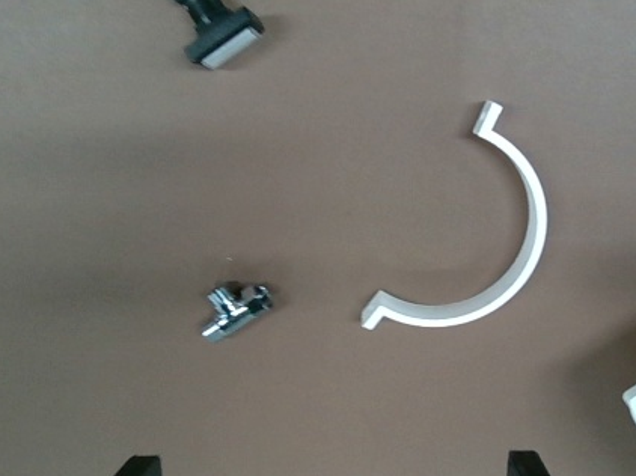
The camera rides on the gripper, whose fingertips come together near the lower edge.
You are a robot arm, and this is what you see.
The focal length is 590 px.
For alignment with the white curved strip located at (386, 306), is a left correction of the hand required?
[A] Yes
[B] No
[B] No
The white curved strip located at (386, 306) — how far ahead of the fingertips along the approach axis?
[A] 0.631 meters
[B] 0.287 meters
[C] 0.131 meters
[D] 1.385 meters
[B] 0.287 meters
